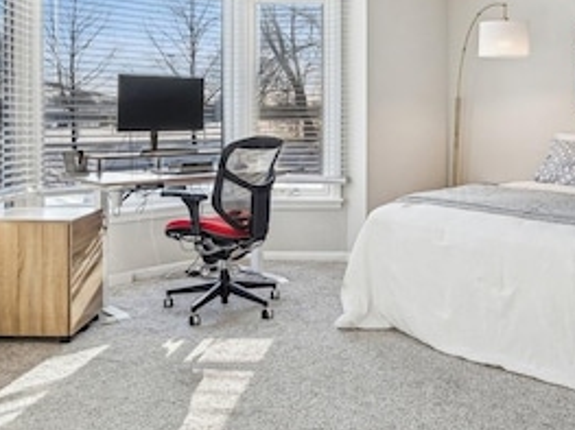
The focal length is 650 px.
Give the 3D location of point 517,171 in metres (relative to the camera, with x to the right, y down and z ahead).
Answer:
(1.92, -0.37, 5.25)

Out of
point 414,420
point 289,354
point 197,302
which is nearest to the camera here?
point 414,420

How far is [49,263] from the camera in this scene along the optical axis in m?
3.54

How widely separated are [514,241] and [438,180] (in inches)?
111

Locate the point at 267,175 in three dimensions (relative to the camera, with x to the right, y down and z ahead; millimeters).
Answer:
(-103, -246, 3866)

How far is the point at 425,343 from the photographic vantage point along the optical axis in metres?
3.36

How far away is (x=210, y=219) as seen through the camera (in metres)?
4.04

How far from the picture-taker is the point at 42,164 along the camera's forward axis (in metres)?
4.35

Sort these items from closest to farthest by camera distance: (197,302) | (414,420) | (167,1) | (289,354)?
(414,420), (289,354), (197,302), (167,1)

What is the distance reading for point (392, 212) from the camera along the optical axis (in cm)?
357

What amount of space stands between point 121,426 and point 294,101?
10.6 feet

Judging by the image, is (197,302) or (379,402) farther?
(197,302)

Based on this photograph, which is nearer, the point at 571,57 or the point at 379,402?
the point at 379,402

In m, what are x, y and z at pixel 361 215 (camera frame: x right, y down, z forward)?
(0.61, -0.01, 5.13)

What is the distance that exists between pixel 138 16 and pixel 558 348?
3626 mm

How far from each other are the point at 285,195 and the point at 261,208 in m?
1.47

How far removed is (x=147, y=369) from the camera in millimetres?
3166

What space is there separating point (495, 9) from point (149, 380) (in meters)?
4.08

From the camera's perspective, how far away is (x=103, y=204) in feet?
13.7

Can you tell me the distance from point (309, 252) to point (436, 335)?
7.06ft

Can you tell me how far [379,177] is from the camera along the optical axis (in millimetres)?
5199

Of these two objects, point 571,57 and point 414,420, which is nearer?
point 414,420

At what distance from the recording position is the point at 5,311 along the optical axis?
3595 millimetres
